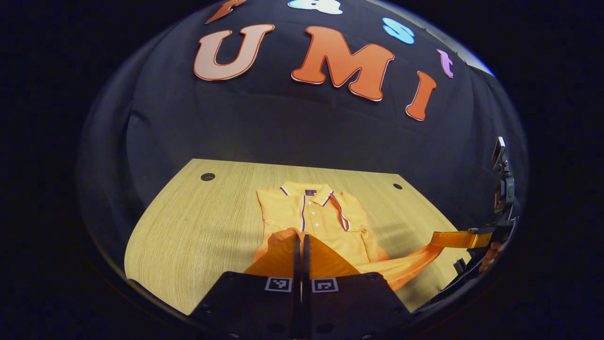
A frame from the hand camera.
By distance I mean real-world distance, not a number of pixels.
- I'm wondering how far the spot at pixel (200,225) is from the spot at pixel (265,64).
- about 58.7 cm
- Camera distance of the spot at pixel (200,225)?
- about 29.9 cm
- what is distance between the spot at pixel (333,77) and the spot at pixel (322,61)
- about 7.7 cm
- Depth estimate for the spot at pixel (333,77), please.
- about 41.5 cm
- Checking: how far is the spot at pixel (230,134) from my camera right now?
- about 53.5 cm
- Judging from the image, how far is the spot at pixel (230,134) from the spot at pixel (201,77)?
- about 31.0 cm
